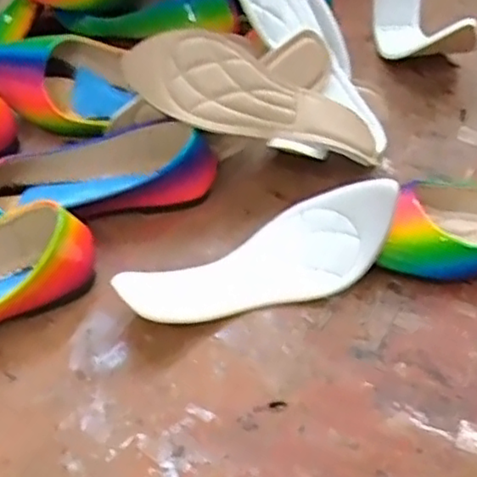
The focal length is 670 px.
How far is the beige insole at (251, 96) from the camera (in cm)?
55.5
